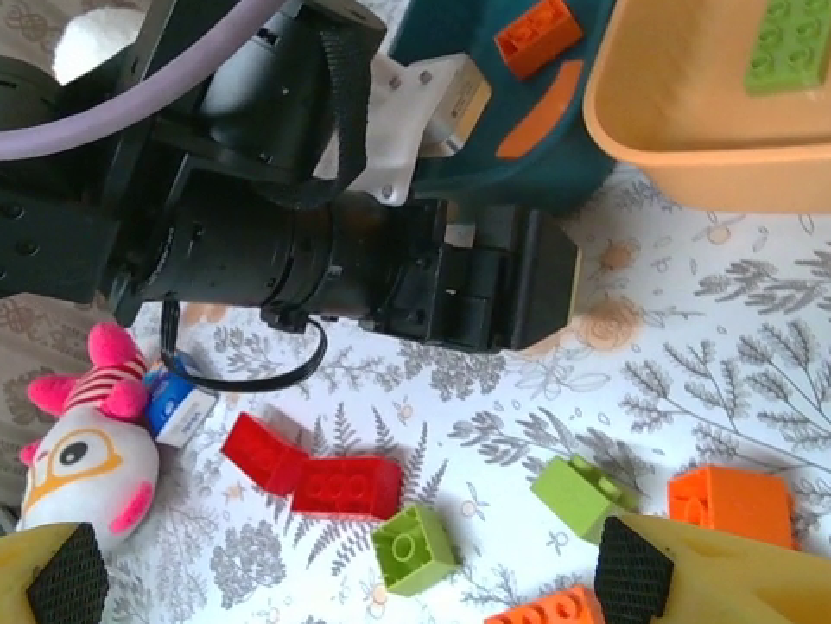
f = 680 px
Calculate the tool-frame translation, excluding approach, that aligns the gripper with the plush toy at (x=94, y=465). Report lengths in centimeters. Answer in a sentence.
To line the gripper up with the plush toy at (x=94, y=465) in its own frame, it should move 18.0 centimetres left and 24.8 centimetres down.

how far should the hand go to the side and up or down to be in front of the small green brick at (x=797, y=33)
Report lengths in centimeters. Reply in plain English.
Needs 21.4 centimetres right and 5.0 centimetres up to point at the small green brick at (x=797, y=33).

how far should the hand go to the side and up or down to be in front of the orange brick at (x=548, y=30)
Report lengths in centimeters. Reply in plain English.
Needs 13.1 centimetres right and 4.3 centimetres up to point at the orange brick at (x=548, y=30).

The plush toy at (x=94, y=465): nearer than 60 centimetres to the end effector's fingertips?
Yes

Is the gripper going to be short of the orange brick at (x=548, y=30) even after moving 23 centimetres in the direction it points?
Yes

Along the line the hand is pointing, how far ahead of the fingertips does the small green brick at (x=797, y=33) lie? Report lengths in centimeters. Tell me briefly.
About 26.4 centimetres.

